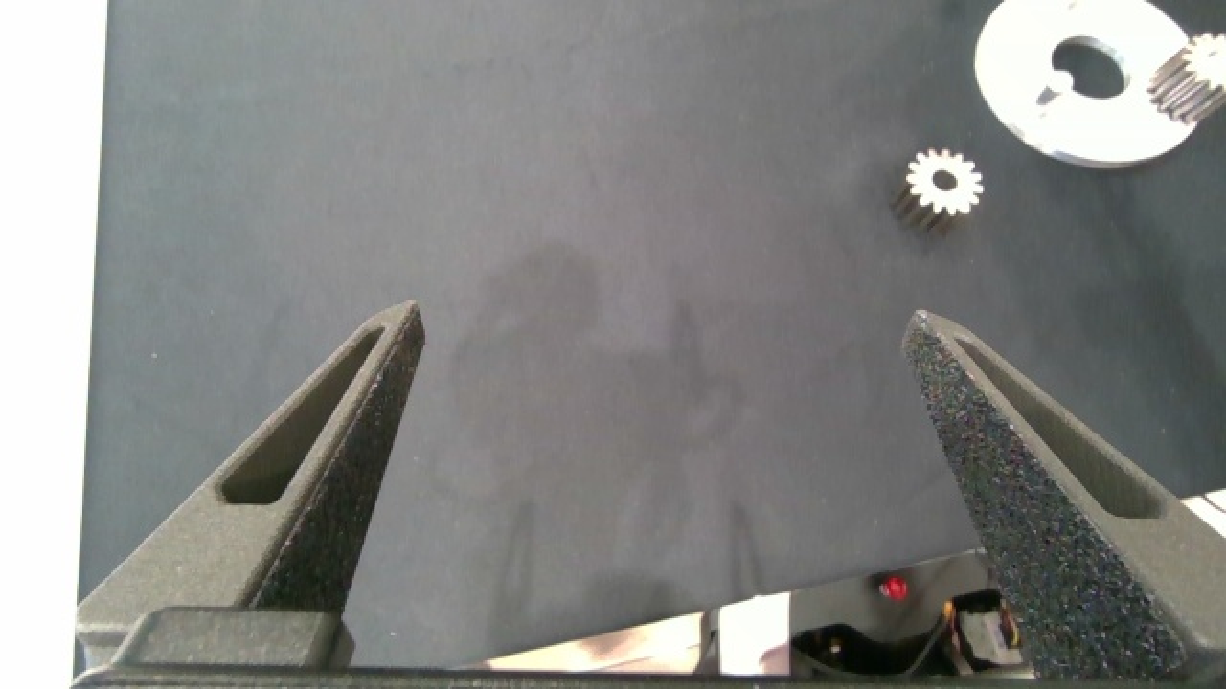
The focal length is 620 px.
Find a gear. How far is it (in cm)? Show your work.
Pixel: (943, 188)
Edges: (925, 227), (955, 153)
Span in the image = √((955 - 925)² + (227 - 153)²) = 80 px
Actual span ≈ 4.5 cm
Depth = focal length × actual span / span in the image = 620 × 4.5 / 80 = 34.9 cm
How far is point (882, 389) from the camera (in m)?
0.341
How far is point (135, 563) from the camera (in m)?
0.068
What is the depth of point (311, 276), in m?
0.357
